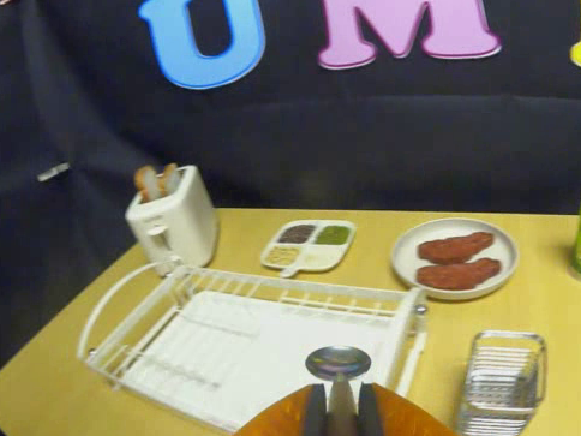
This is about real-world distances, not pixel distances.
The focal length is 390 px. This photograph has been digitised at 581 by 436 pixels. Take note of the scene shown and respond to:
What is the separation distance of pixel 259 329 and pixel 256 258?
0.216m

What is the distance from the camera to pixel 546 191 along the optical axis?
697 mm

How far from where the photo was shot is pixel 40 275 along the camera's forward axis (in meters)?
0.991

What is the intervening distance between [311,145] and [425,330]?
53.1cm

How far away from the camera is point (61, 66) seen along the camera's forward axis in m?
0.945

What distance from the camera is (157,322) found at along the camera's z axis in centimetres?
58.7

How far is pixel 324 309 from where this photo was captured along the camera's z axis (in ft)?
1.739

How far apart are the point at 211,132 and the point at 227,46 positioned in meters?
0.239

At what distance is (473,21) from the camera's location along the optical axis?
58.1 centimetres

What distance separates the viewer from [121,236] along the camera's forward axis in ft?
3.785

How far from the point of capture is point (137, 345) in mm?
543

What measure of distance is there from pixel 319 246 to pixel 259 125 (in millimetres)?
358

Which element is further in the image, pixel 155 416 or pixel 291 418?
pixel 155 416

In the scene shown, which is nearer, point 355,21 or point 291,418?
point 291,418

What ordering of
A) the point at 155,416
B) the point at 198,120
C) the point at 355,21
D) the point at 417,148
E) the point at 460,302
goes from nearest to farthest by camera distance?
the point at 155,416 < the point at 460,302 < the point at 355,21 < the point at 417,148 < the point at 198,120

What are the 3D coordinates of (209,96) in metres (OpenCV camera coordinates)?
(-0.193, -0.319, 0.858)

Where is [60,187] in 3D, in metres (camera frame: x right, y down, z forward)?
(-0.699, -0.109, 1.043)

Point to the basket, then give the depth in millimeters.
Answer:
(502, 383), 331 millimeters
